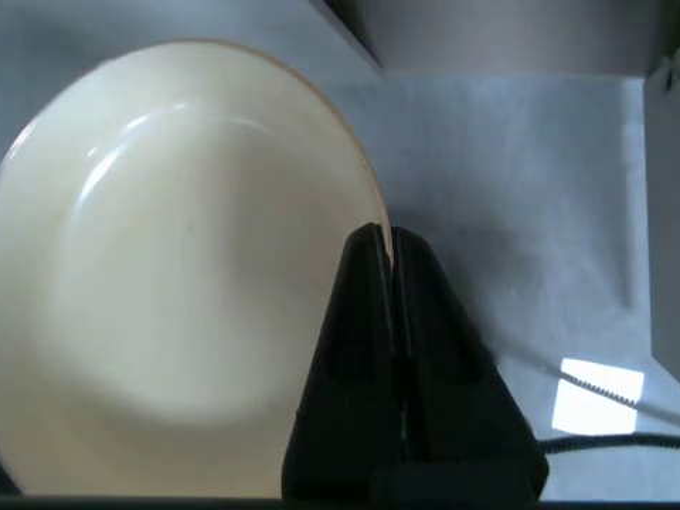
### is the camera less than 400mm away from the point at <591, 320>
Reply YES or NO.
NO

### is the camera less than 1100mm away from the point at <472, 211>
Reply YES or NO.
YES

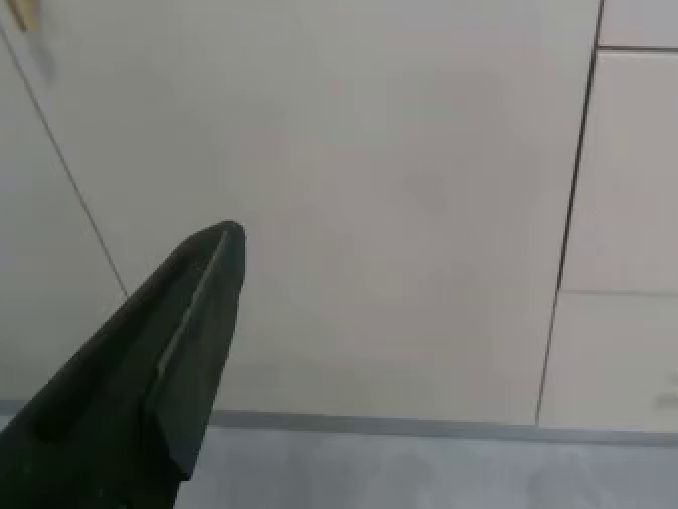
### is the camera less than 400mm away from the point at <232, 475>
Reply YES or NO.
NO

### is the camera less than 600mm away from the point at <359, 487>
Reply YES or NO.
NO

